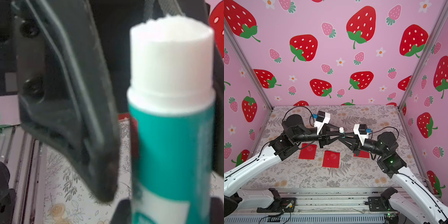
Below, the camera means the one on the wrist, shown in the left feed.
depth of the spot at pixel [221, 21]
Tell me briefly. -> Somewhere near 78.8 cm.
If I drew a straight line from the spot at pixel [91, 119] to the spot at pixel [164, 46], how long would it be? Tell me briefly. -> 2.9 cm
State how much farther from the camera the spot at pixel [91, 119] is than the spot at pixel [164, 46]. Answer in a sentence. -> Depth difference is 2.1 cm.
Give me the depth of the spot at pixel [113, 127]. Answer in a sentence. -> It's roughly 8.0 cm from the lens.
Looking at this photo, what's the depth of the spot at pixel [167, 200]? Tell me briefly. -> Roughly 7.3 cm from the viewpoint.
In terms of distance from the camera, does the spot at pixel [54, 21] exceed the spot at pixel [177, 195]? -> Yes
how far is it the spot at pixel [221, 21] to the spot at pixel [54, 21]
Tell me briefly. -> Approximately 78.7 cm.
